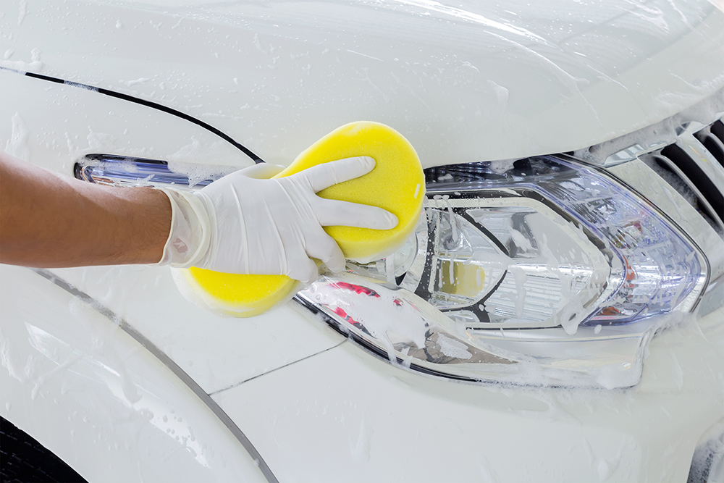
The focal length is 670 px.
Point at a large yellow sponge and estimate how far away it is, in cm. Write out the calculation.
Pixel: (355, 242)
Endpoints: (209, 308), (413, 151)
Span in pixels = sqrt((413 - 209)^2 + (308 - 151)^2) = 257 px
Actual span: about 23.4 cm
Distance = focal length * actual span / span in pixels = 670 * 23.4 / 257 = 61.0 cm
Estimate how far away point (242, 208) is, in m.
0.62
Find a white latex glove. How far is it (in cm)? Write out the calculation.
Pixel: (268, 221)
Endpoints: (170, 237), (394, 215)
Span in pixels = sqrt((394 - 170)^2 + (237 - 215)^2) = 225 px
Actual span: about 20.8 cm
Distance = focal length * actual span / span in pixels = 670 * 20.8 / 225 = 61.9 cm
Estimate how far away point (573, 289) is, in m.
0.61
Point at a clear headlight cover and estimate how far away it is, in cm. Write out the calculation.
Pixel: (520, 278)
Endpoints: (300, 301), (705, 261)
Span in pixels = sqrt((705 - 300)^2 + (301 - 261)^2) = 407 px
Actual span: about 38.0 cm
Distance = focal length * actual span / span in pixels = 670 * 38.0 / 407 = 62.6 cm
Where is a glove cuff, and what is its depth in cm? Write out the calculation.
Pixel: (186, 229)
Endpoints: (184, 268), (188, 191)
Span in pixels = sqrt((188 - 184)^2 + (268 - 191)^2) = 77 px
Actual span: about 7.0 cm
Distance = focal length * actual span / span in pixels = 670 * 7.0 / 77 = 60.9 cm
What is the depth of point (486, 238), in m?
0.62
